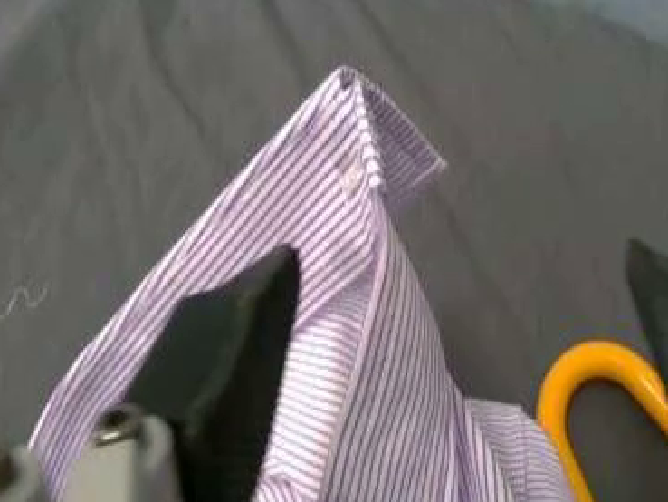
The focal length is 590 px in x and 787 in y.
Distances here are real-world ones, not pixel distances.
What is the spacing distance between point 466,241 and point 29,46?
274mm

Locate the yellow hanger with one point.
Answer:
[556, 412]

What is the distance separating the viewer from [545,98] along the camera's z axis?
0.333 metres

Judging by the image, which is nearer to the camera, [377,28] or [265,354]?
[265,354]

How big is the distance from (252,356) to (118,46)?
312 millimetres

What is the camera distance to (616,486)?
0.211 m

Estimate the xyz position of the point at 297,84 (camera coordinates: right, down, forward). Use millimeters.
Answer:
(-19, -72, 352)

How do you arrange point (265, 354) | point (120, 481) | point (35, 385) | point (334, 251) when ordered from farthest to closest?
point (35, 385) → point (334, 251) → point (265, 354) → point (120, 481)

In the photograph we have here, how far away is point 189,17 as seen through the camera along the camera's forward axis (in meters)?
0.386

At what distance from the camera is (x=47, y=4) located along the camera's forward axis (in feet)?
1.303

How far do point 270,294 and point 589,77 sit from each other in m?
0.291

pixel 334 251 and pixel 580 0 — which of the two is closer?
pixel 334 251

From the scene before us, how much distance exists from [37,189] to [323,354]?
0.208m

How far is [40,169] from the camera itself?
1.081 ft

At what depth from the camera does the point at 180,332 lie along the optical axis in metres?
0.104

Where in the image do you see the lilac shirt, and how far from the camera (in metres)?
[362, 486], 0.128 metres

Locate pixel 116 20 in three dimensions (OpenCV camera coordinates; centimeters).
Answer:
(-13.1, -10.5, 38.7)

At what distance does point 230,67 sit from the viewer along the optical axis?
0.361 m

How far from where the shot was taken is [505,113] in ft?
1.082
